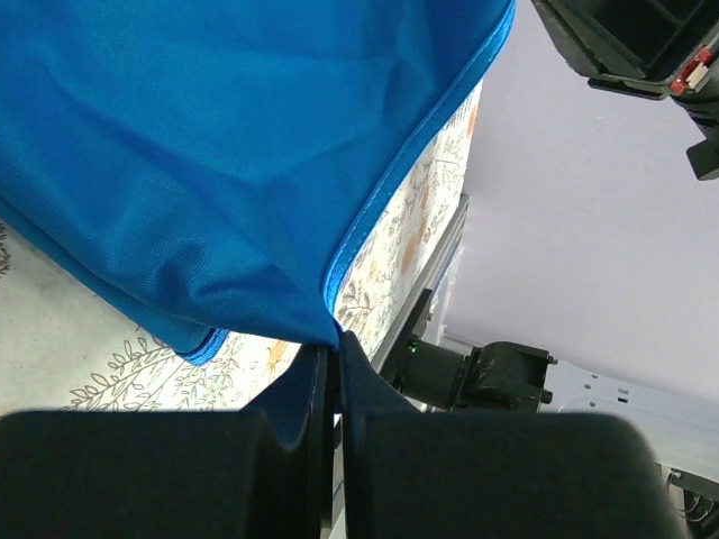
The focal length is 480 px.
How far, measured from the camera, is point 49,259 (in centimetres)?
10.1

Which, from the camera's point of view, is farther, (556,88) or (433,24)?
(556,88)

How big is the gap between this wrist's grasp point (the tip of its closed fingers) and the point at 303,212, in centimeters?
5.5

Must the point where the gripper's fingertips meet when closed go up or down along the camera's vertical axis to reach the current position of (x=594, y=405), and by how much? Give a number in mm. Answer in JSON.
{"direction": "down", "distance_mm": 102}

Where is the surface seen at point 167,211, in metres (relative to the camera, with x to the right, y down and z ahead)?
(-0.049, -0.015, 0.121)

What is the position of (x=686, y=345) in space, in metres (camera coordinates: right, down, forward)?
(0.476, 0.111, 0.714)

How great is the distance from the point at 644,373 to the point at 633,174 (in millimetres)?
327

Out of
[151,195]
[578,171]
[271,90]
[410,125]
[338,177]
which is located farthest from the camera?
[578,171]

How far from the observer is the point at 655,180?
62.5 cm

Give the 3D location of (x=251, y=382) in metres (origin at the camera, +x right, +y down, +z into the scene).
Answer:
(-0.048, 0.050, 0.212)

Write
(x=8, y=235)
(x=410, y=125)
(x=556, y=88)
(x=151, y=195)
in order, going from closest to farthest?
1. (x=8, y=235)
2. (x=151, y=195)
3. (x=410, y=125)
4. (x=556, y=88)

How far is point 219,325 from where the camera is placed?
129mm

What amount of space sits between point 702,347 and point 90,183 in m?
0.829

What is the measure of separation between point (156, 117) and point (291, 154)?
64 mm

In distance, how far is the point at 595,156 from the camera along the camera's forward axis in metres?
0.639

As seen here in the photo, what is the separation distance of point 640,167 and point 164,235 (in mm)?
658

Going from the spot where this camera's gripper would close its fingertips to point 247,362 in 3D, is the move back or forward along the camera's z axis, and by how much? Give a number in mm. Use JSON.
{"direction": "forward", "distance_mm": 55}

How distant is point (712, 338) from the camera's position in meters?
0.695

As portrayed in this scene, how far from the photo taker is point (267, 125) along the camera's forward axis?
0.164m

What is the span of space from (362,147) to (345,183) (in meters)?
0.021

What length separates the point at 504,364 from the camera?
18.76 inches

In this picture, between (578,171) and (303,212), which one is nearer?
(303,212)

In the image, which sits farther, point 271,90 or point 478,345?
point 478,345

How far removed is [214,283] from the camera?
0.130 meters

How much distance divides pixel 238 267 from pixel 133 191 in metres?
0.036

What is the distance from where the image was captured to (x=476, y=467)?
3.2cm

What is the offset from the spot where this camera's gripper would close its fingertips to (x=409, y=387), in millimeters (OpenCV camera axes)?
(59, 102, 351)
